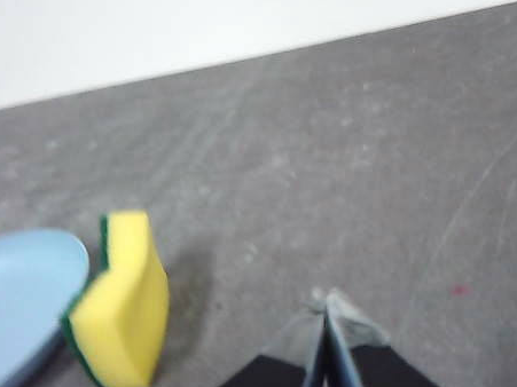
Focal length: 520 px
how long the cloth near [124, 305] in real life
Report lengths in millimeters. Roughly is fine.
110
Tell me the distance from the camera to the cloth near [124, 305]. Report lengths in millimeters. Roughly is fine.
285
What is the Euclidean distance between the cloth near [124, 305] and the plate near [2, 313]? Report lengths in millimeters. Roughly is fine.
174
